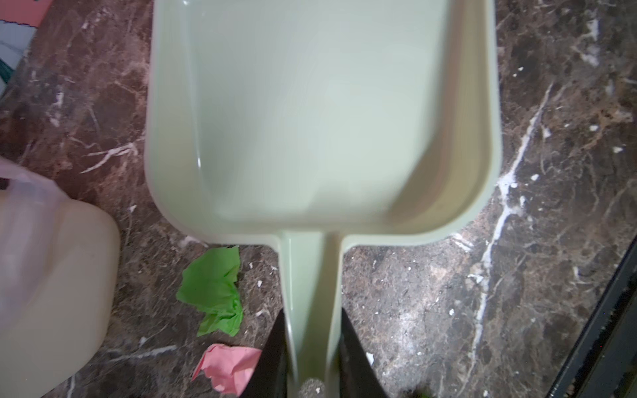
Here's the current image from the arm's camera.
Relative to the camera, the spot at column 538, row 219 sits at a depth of 21 centimeters.
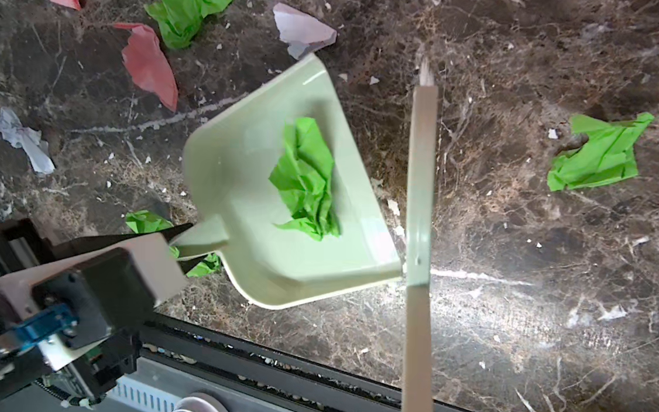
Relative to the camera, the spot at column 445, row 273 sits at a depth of 32 centimeters.
